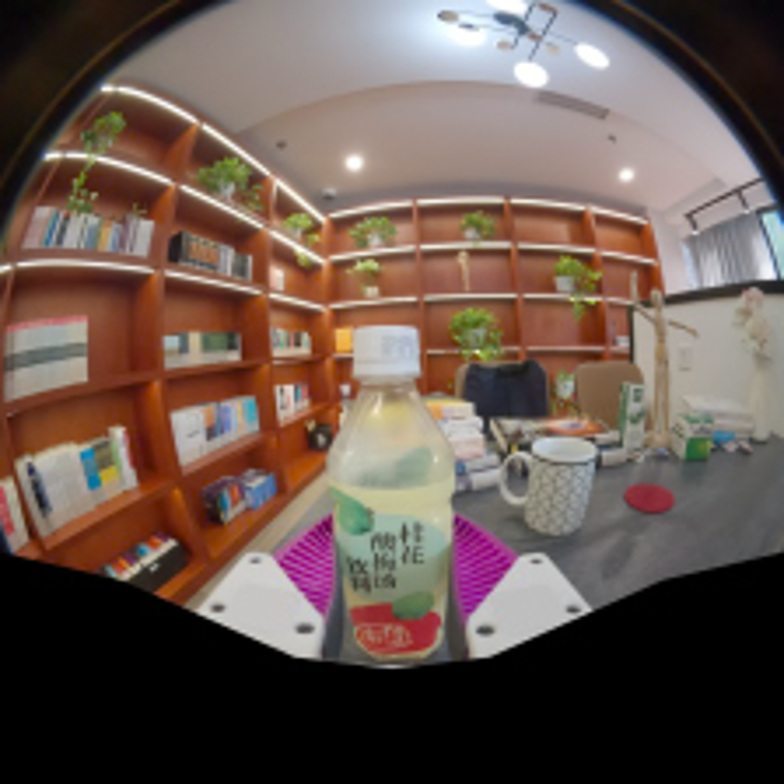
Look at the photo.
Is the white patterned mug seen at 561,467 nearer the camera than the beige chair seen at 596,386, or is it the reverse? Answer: white patterned mug
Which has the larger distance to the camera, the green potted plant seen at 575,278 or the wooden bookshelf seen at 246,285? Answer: green potted plant
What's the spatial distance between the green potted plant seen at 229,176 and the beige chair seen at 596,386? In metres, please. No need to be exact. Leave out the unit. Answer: 2.03
